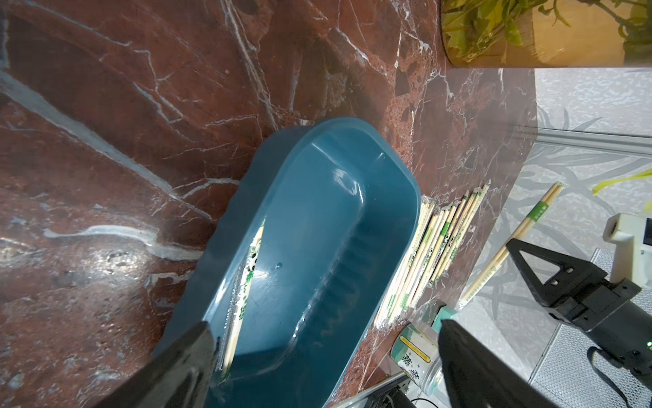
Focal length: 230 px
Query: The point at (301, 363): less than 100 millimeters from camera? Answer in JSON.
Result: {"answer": false}
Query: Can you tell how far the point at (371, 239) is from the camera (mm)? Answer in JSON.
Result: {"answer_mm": 241}
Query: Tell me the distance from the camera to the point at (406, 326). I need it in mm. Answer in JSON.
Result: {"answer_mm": 481}
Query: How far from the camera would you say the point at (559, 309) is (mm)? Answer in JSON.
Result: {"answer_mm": 253}
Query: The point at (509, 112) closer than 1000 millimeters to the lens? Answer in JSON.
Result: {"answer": true}
